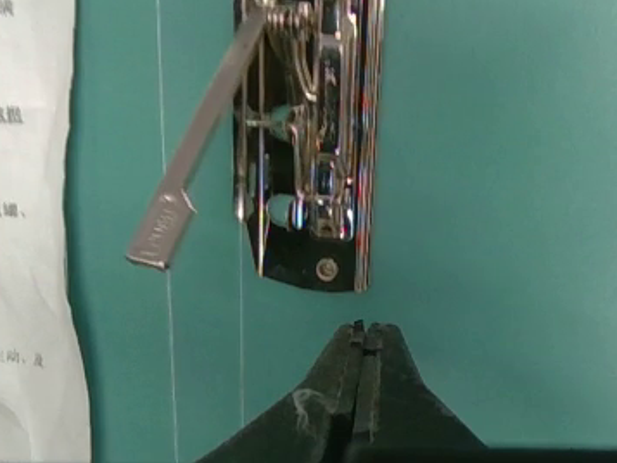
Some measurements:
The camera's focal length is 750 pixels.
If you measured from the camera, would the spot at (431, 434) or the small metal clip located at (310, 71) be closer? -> the spot at (431, 434)
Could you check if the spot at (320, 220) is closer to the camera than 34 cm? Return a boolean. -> true
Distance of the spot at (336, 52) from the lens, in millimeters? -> 176 mm
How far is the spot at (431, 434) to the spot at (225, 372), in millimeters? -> 132 mm
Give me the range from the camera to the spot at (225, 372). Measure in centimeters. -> 21.2 cm
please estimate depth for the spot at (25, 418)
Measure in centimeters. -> 23.4 cm
